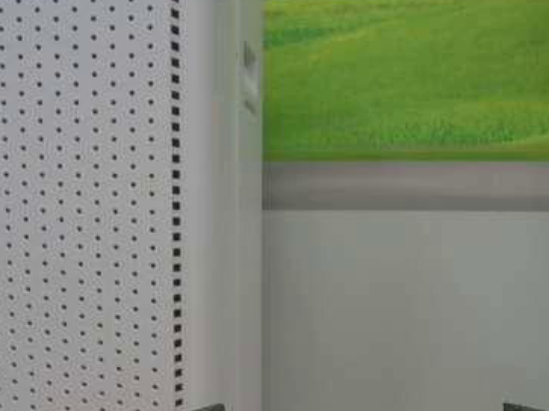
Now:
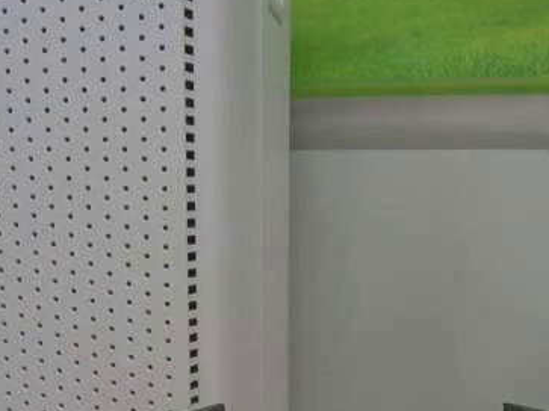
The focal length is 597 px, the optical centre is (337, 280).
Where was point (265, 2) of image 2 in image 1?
[241, 98]
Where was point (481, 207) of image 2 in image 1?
[440, 264]
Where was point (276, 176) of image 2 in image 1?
[250, 250]
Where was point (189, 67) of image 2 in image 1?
[175, 171]
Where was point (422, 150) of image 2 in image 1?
[384, 211]
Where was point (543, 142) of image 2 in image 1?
[495, 205]
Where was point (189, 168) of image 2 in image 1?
[175, 262]
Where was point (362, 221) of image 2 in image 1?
[328, 276]
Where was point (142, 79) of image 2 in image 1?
[132, 183]
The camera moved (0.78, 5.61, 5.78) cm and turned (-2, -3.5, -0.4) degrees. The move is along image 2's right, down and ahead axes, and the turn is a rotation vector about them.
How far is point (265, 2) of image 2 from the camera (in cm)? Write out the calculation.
Match in image 1: (241, 98)
Lens distortion: small
Corrected for the turn = (241, 98) rotated by (2, 3.5, 0.4) degrees = (279, 76)
Shift in y = 76 - 2 = 74 px
Pixels from centre = 76 - 280 = -204 px
Depth = (focal length × move down - pixels from centre × move ahead) / shift = (597 × 5.61 - (-204) × 5.78) / 74 = (3349.17 - (-1179.12)) / 74 = 4528.29 / 74 = 61.2 cm
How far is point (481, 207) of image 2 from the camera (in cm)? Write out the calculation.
Match in image 1: (440, 264)
Lens distortion: small
Corrected for the turn = (440, 264) rotated by (2, 3.5, 0.4) degrees = (478, 244)
Shift in y = 244 - 207 = 37 px
Pixels from centre = 244 - 280 = -36 px
Depth = (focal length × move down - pixels from centre × move ahead) / shift = (597 × 5.61 - (-36) × 5.78) / 37 = (3349.17 - (-208.08)) / 37 = 3557.25 / 37 = 96.1 cm
